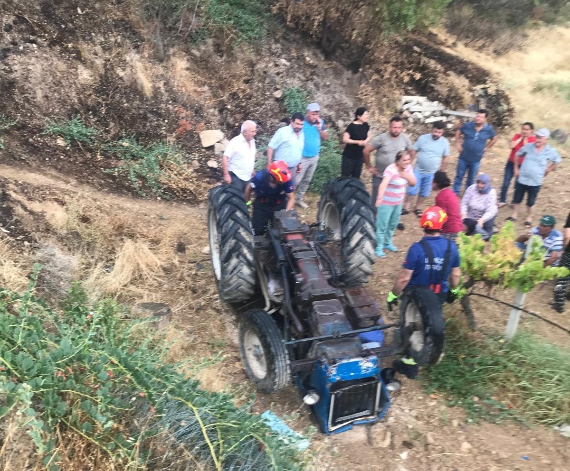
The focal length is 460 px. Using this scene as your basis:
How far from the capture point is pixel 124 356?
2885mm

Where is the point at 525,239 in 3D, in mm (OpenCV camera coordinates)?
(3084, 55, 5848)

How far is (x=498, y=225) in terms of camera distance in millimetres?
7449

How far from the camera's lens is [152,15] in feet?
29.8

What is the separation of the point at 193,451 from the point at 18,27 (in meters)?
7.97

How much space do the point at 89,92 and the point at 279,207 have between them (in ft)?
15.1

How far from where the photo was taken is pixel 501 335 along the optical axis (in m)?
4.58

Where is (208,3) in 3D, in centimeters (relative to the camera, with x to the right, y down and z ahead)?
(-157, -475, 931)

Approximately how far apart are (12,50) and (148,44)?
2.38 meters

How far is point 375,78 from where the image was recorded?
10680 millimetres

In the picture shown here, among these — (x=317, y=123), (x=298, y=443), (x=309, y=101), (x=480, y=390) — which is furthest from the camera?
(x=309, y=101)

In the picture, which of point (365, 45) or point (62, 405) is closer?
point (62, 405)

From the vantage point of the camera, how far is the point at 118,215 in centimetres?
624

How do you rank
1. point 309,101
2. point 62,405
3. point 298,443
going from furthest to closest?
point 309,101 > point 298,443 > point 62,405

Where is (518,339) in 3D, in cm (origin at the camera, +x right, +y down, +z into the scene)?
(225, 100, 439)

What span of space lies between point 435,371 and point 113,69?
7.34 metres

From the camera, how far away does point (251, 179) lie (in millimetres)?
5484

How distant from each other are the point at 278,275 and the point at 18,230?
304cm

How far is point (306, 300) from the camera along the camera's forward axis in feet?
12.5

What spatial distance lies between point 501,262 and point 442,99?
25.4 feet

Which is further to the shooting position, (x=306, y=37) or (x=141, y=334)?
(x=306, y=37)

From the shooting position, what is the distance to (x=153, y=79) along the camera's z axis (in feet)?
28.2
